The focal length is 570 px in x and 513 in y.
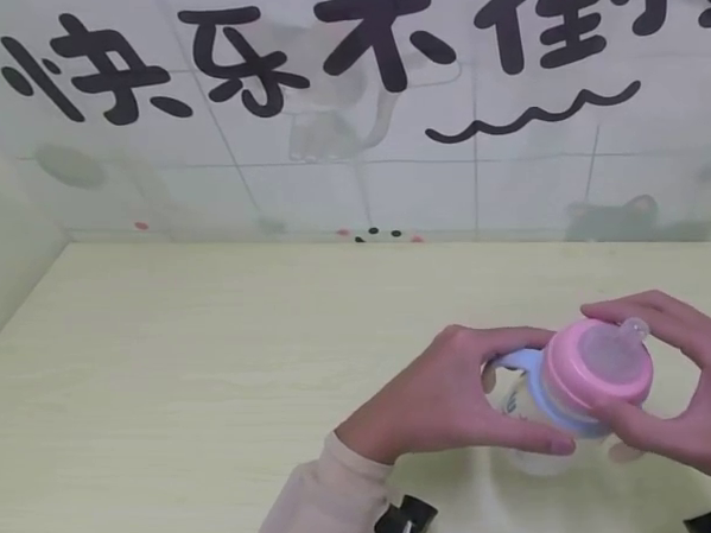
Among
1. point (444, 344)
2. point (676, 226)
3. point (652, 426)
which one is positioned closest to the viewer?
point (652, 426)

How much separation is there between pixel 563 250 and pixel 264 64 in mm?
393

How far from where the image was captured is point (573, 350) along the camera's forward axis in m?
0.316

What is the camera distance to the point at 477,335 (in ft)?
1.203

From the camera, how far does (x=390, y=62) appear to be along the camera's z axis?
0.472 m

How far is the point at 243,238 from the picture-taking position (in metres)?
0.705

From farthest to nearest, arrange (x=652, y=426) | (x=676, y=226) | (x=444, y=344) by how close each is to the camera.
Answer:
(x=676, y=226) → (x=444, y=344) → (x=652, y=426)

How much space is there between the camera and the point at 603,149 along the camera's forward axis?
1.720 feet

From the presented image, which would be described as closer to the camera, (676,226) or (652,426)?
(652,426)

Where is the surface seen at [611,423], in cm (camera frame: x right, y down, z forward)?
(13.5, 9.4, 29.4)

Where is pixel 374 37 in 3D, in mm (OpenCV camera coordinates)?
(14, -207, 453)

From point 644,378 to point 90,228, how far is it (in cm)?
62.6

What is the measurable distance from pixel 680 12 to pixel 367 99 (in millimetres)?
281

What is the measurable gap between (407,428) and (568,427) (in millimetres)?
98

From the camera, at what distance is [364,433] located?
37.5cm

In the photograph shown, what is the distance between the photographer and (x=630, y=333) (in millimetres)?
295

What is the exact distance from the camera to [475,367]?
1.184 ft

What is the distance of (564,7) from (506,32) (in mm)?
51

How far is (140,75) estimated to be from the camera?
516mm

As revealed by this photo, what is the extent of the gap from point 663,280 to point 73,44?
611 millimetres

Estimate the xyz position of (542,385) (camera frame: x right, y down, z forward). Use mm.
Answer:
(114, 81, 344)

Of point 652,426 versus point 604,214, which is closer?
point 652,426
